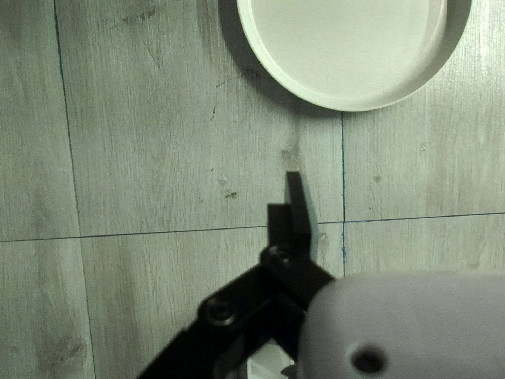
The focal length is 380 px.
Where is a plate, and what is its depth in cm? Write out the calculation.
Position in the image: (351, 52)
Opposite edges: (256, 55), (450, 55)
Size in the image = 450 - 256 = 194 px
Real size ~ 21.2 cm
Depth = focal length * real size / size in the image = 380 * 21.2 / 194 = 41.5 cm
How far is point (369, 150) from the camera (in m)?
0.440
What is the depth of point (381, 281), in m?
0.079
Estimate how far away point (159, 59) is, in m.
0.416
